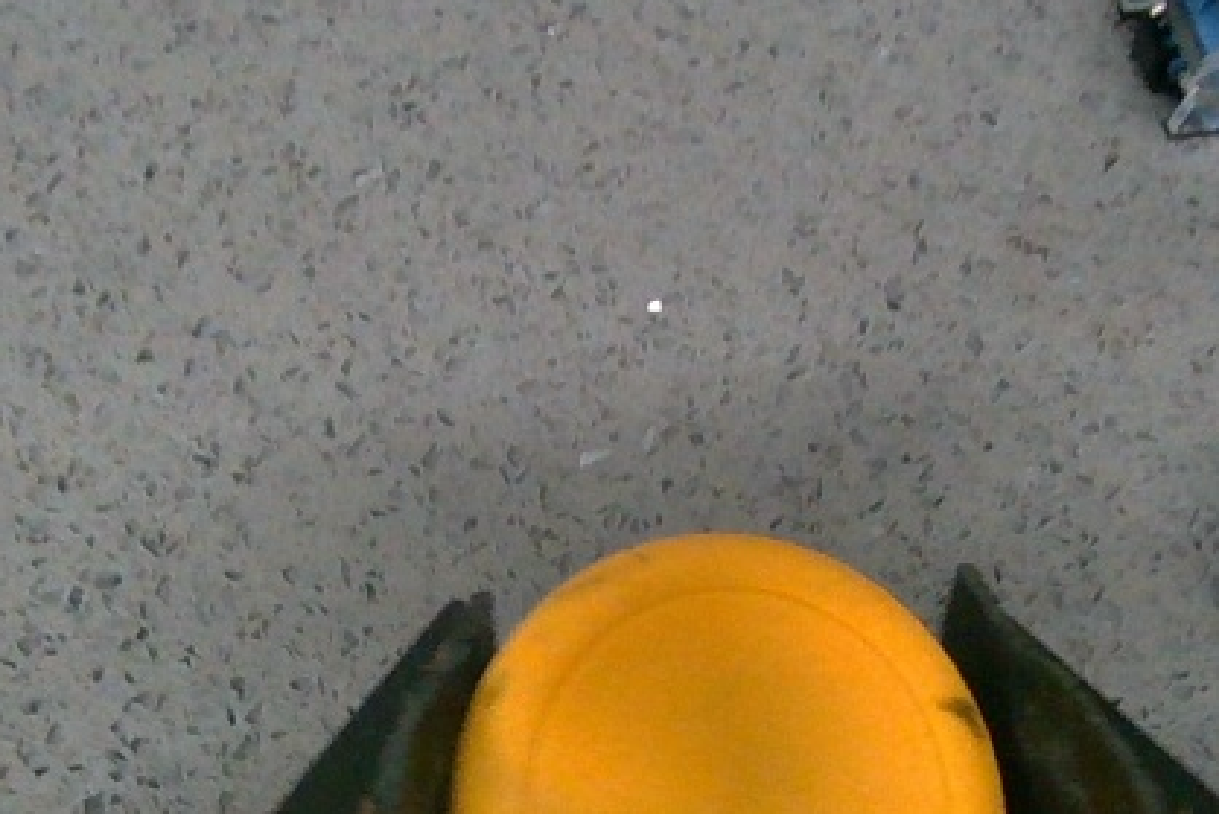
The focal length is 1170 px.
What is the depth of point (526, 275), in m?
0.184
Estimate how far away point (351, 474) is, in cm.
17.0
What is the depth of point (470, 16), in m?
0.209
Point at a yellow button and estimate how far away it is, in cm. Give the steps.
Position in the image: (727, 800)
Opposite edges: (453, 796), (1004, 796)
Size in the image = 1004 − 453 = 551 px
True size ≈ 3.7 cm
Depth = focal length × true size ÷ size in the image = 1170 × 3.7 ÷ 551 = 7.9 cm
